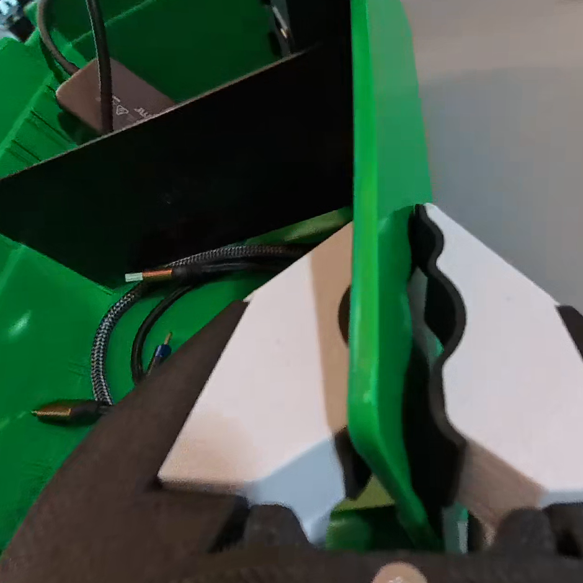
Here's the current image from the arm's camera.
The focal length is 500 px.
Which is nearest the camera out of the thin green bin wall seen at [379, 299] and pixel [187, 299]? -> The thin green bin wall seen at [379, 299] is closer to the camera.
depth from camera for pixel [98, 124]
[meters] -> The camera is 0.277 m from pixel [98, 124].
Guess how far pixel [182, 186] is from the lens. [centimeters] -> The depth is 22.4 cm.
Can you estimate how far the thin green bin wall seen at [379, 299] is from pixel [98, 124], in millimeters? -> Close to 236 mm.
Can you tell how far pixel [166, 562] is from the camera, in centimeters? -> It's about 6.3 cm away.
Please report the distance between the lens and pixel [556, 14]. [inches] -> Pixel [556, 14] sits about 10.1 in away.
